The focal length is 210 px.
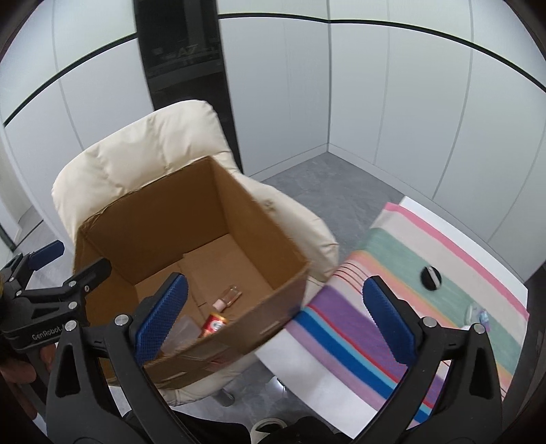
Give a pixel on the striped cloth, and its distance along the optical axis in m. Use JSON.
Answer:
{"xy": [350, 319], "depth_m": 0.309}

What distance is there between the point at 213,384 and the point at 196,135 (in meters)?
0.56

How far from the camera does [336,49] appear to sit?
3.293ft

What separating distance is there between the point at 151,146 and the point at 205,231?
10.64 inches

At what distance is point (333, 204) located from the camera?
1.18 meters

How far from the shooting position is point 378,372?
0.23 m

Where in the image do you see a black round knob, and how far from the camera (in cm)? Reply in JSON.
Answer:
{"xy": [431, 274], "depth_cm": 32.5}

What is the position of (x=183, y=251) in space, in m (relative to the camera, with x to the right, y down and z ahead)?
(-0.210, 0.084, 0.450)

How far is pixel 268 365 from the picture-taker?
0.875 feet

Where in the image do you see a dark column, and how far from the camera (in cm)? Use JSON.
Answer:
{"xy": [184, 68], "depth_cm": 70.1}

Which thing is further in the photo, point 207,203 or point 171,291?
point 207,203

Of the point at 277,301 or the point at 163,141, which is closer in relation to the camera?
the point at 277,301

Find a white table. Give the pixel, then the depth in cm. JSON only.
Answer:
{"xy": [307, 369], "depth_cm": 25.8}

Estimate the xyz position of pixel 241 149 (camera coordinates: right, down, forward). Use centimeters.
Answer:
(-18.6, -36.8, 114.4)

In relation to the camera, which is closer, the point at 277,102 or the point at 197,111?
the point at 197,111

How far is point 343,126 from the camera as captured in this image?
1343 millimetres

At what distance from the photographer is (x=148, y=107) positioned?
70.8cm

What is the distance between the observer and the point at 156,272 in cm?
43.0

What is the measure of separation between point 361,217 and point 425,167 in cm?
50.3

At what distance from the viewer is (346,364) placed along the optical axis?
0.25 m

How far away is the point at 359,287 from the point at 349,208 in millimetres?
860
